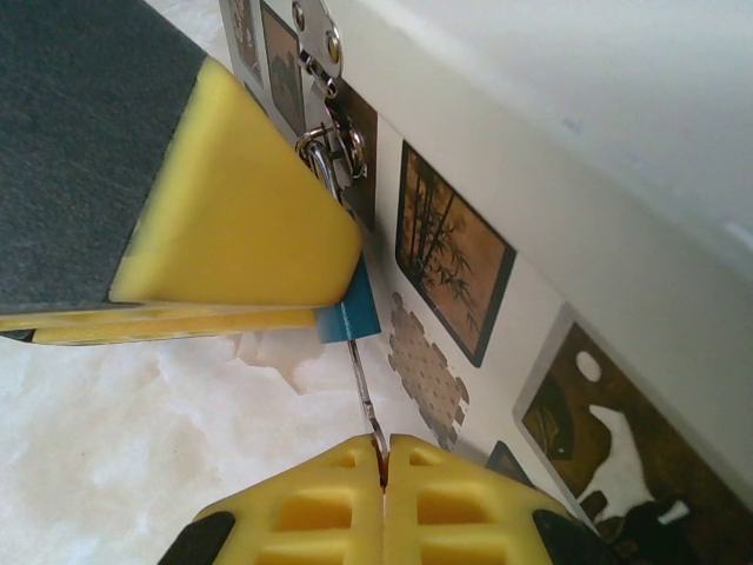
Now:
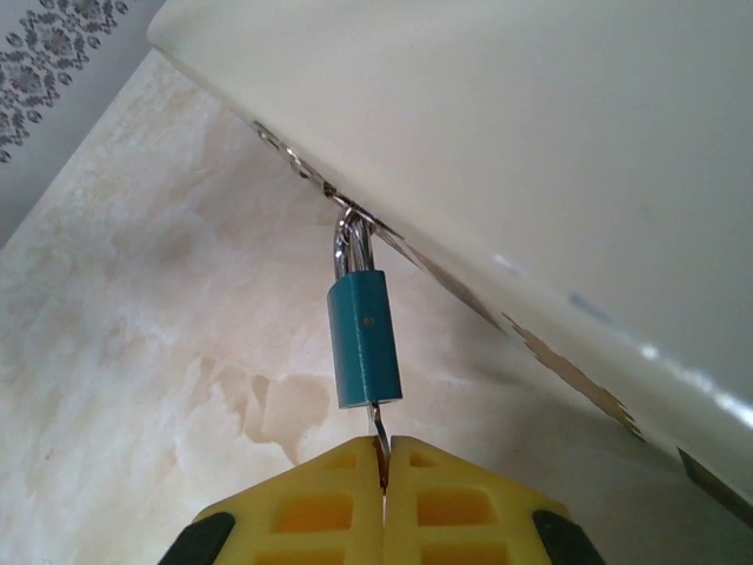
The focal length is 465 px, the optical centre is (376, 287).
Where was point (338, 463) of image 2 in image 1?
on the gripper
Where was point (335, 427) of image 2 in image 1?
[331, 361]
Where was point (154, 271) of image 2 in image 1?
hidden
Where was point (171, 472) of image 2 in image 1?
[152, 382]
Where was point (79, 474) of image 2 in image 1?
[25, 377]
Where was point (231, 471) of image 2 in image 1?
[224, 385]
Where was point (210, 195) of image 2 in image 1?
hidden
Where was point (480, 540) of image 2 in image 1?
on the gripper
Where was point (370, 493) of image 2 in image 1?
on the gripper
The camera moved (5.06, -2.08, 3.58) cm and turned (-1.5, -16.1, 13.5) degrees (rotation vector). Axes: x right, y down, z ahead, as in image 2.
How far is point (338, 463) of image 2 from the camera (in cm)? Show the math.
Same point in image 1: it moves with the camera, so can't triangulate
Depth by eye ≈ 8.0 cm
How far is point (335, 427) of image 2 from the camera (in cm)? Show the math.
Same point in image 1: (331, 361)
Lens distortion: small
Corrected for the turn = (331, 361) rotated by (1.5, 16.1, -13.5) degrees = (479, 343)
Disparity in x = 479 - 335 = 144 px
Pixels from centre = 479 - 376 = 103 px
Depth = (focal length · move right - pixels from centre · move ahead) / disparity = (465 · 5.06 - 103 · 3.58) / 144 = (2352.9 - 368.74) / 144 = 1984.16 / 144 = 13.8 cm
